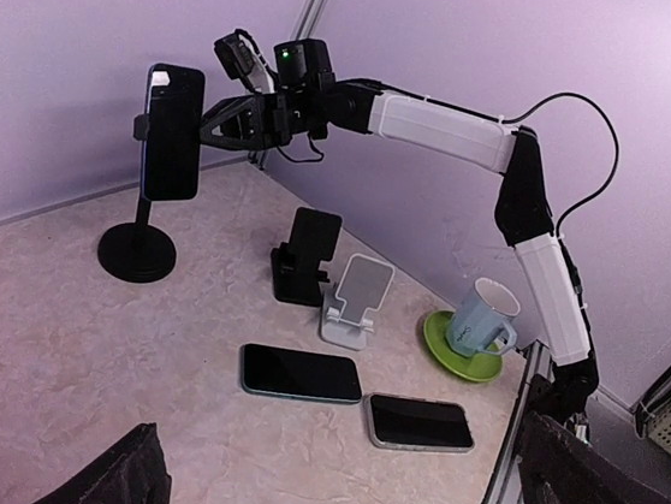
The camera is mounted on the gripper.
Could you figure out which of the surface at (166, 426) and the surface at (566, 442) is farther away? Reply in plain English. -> For the surface at (166, 426) versus the surface at (566, 442), the deeper object is the surface at (166, 426).
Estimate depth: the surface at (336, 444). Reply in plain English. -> Relative to the camera, the surface at (336, 444) sits at a depth of 442 millimeters.
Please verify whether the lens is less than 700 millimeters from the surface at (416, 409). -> Yes.
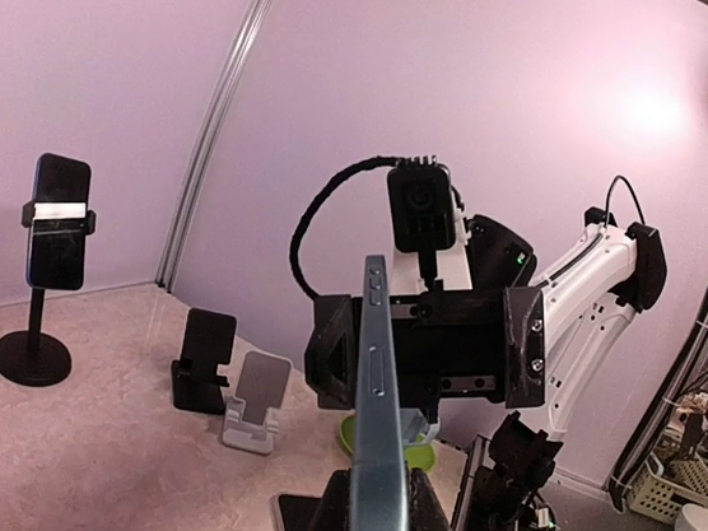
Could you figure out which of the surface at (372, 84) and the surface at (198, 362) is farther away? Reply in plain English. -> For the surface at (372, 84) versus the surface at (198, 362), the deeper object is the surface at (372, 84).
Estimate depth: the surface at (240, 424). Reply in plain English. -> Relative to the camera, the surface at (240, 424) sits at a depth of 531 millimeters.
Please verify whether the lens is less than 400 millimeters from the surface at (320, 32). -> No.
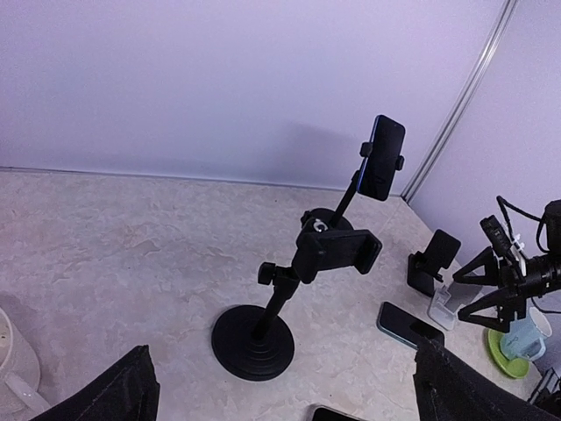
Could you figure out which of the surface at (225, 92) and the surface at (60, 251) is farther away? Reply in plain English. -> For the surface at (225, 92) versus the surface at (60, 251), the deeper object is the surface at (225, 92).
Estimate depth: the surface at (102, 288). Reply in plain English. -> Relative to the camera, the surface at (102, 288) sits at a depth of 364 millimeters.
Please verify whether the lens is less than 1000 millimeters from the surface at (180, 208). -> Yes.
